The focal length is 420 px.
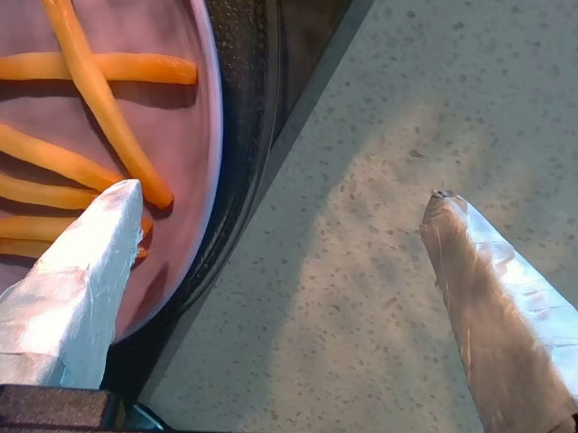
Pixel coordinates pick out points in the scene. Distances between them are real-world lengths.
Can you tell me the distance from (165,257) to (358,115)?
0.108 m

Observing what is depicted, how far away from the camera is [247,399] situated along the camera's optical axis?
0.816 feet

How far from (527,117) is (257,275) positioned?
14.3cm

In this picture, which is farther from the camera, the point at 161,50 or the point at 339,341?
the point at 339,341

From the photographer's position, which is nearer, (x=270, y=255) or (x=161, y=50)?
(x=161, y=50)

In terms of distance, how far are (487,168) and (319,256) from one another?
0.085 metres

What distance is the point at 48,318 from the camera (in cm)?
7.1

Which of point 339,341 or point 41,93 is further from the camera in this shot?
point 339,341

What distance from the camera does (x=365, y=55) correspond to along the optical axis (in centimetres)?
18.8

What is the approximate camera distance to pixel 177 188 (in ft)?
0.485

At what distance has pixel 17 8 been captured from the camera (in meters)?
0.148

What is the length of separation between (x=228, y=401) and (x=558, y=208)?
0.663ft

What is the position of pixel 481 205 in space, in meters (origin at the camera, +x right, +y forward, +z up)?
(0.083, 0.191, 0.005)

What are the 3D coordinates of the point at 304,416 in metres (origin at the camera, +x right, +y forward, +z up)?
(0.009, 0.241, -0.116)

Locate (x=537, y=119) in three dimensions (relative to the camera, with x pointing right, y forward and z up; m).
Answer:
(0.099, 0.178, 0.039)

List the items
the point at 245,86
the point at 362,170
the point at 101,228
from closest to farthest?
1. the point at 101,228
2. the point at 245,86
3. the point at 362,170

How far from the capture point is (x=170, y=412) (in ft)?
0.872

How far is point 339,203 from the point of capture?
0.206 meters

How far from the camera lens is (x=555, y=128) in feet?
0.581

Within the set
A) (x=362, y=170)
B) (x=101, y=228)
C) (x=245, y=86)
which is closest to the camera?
(x=101, y=228)

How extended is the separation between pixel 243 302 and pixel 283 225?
0.053 metres

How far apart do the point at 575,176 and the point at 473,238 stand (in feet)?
0.351

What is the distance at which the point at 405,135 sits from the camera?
0.192m
